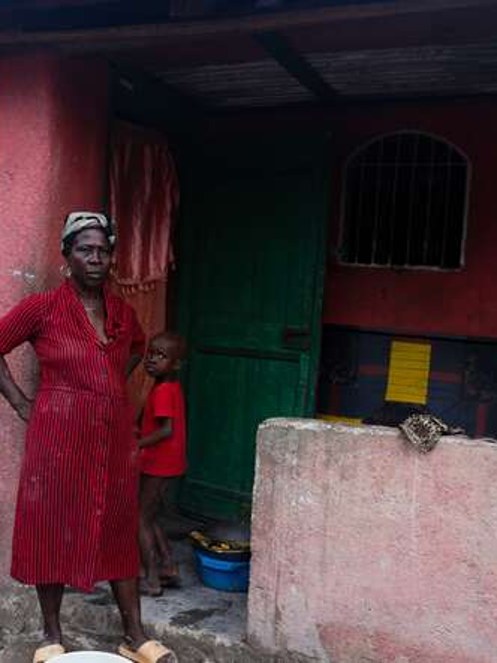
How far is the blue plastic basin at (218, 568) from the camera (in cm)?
414.5
